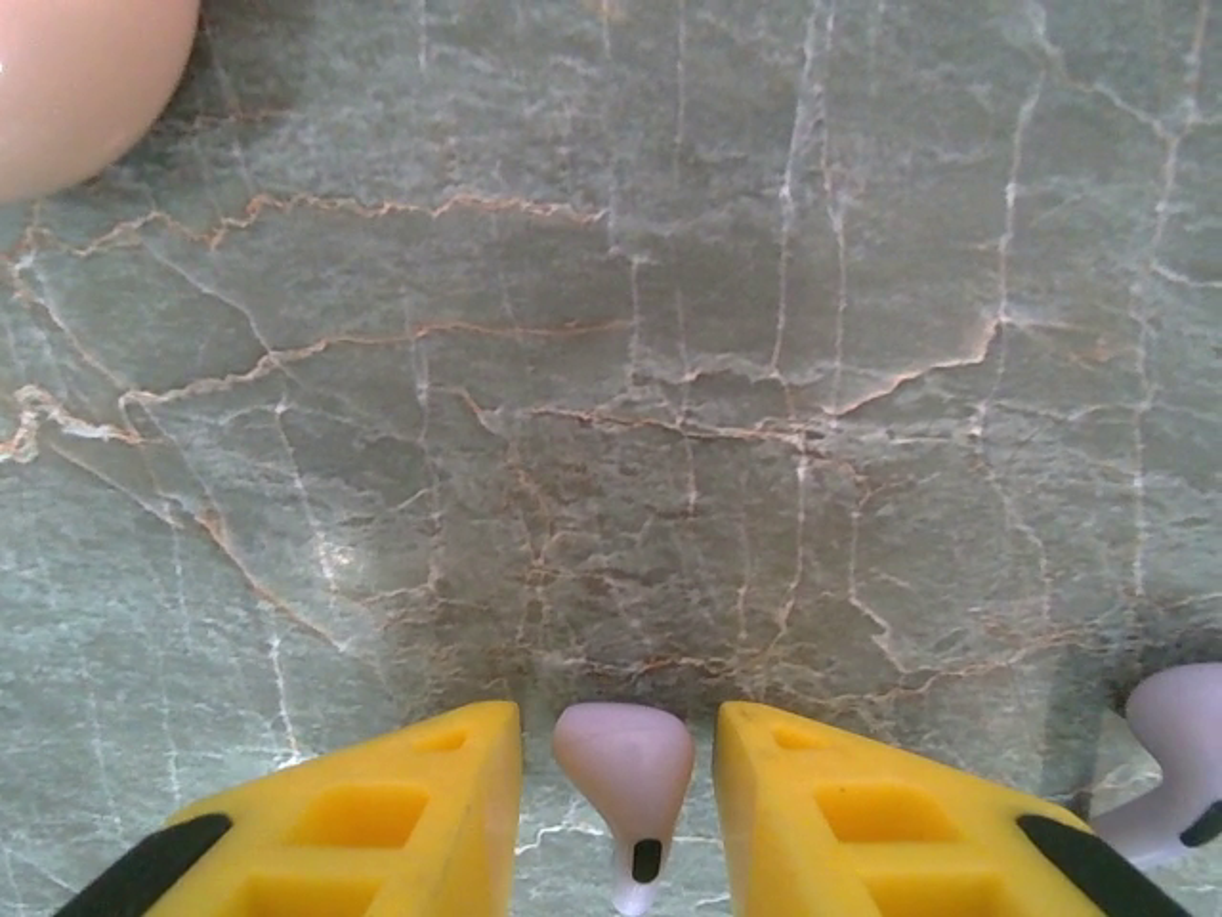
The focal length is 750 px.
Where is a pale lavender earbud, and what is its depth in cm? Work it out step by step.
Position in the image: (1173, 711)
Edges: (1157, 675), (1157, 864)
Size in the image = 864 - 675 = 189 px
Physical size: about 2.1 cm
Depth = focal length * physical size / size in the image = 750 * 2.1 / 189 = 8.3 cm
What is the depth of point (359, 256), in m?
0.08
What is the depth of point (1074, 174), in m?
0.07
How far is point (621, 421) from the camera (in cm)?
8.1
